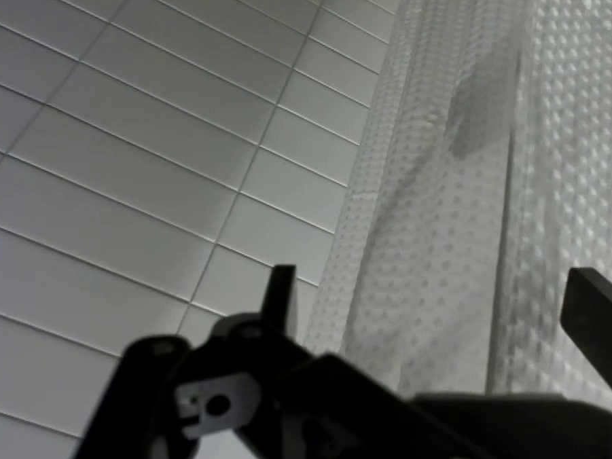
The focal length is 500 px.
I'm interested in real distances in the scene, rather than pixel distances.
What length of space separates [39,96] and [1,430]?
1.125 feet

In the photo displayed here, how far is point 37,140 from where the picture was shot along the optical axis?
21.52 inches

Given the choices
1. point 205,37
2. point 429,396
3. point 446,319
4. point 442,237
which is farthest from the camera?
point 205,37

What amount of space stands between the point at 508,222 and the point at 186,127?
505 millimetres

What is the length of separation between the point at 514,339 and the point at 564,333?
24 millimetres

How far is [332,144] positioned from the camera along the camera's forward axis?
693mm

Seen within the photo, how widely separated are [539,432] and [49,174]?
1.815ft

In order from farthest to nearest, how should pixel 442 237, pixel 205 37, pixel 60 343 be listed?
pixel 205 37, pixel 60 343, pixel 442 237

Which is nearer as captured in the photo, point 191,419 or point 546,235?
point 191,419

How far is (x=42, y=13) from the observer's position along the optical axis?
0.61 metres

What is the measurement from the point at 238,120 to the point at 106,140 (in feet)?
0.53

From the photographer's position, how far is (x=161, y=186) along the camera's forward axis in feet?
1.89

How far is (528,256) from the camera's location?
0.576ft

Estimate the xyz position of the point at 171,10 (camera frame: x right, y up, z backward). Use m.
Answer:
(-0.179, 0.293, -0.682)

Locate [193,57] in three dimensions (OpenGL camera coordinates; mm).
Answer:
(-145, 225, -665)

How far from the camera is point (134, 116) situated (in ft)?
1.96

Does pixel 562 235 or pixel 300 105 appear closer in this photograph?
pixel 562 235

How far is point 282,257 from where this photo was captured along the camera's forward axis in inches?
23.43

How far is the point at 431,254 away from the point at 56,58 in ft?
1.82

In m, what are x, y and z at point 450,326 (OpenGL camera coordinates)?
(0.052, -0.035, -0.177)

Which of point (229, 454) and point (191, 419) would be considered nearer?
point (191, 419)

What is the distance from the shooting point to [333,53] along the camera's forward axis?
766 mm

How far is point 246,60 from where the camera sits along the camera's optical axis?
696 mm
